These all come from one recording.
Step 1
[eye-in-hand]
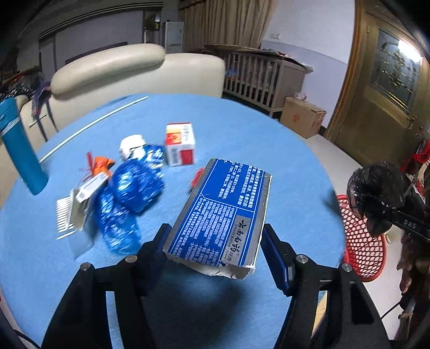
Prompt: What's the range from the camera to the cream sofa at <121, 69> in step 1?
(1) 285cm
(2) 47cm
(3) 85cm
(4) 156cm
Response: 2

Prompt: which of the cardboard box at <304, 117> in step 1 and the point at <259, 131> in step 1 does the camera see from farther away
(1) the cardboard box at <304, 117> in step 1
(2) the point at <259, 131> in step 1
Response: 1

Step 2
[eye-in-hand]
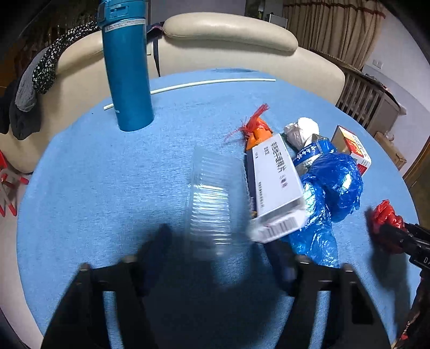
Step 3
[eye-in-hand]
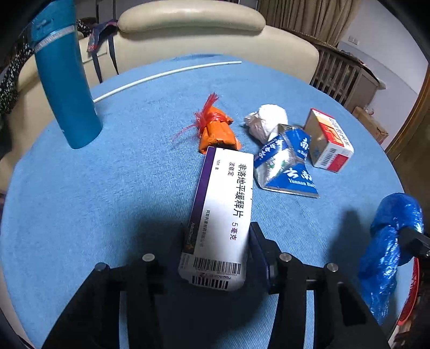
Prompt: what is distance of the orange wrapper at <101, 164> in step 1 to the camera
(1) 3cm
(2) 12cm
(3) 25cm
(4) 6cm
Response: 3

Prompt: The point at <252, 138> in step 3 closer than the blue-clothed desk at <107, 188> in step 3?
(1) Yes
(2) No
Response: 2

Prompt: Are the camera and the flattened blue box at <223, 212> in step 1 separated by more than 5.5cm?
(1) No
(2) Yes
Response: 2

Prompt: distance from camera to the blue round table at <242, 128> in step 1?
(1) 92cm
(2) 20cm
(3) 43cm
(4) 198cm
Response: 3

